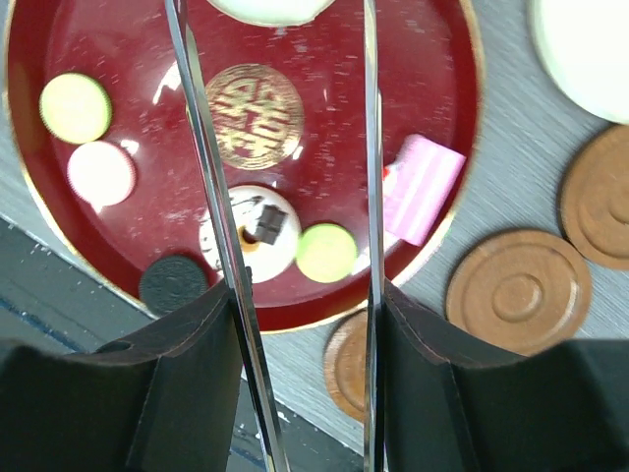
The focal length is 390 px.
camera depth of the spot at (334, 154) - 26.9cm.
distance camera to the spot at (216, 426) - 9.5cm.
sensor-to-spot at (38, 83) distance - 25.1cm.
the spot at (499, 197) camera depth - 28.0cm.
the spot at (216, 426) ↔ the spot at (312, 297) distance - 19.9cm.
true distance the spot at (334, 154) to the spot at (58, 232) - 19.5cm.
